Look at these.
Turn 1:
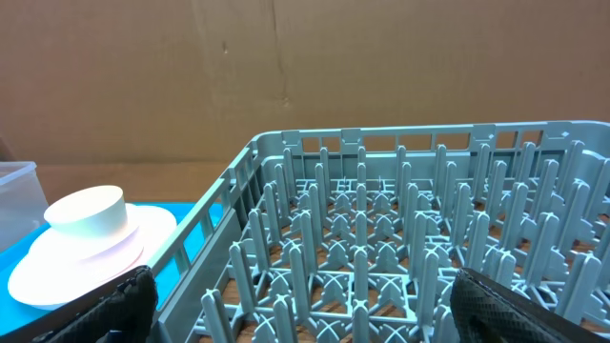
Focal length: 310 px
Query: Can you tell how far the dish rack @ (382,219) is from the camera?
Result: ~395 mm
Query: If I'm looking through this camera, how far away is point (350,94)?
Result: ~569 mm
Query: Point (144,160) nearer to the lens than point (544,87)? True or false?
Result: False
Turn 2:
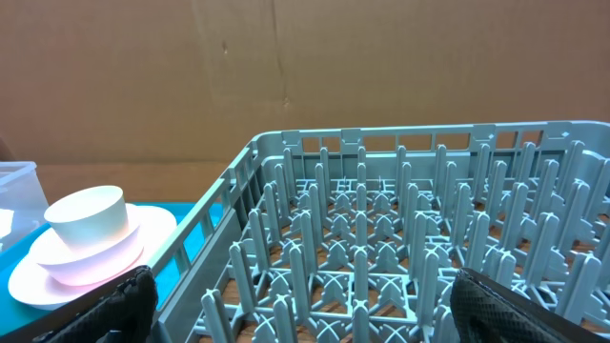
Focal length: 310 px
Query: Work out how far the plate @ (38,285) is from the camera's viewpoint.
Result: ~344 mm
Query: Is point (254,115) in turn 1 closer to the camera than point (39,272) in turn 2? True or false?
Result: False
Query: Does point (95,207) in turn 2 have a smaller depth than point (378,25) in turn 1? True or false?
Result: True
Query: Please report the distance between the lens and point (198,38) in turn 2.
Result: ~571 mm
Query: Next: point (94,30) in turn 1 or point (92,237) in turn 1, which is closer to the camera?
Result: Point (92,237) in turn 1
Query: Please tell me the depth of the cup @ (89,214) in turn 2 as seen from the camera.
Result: ~329 mm
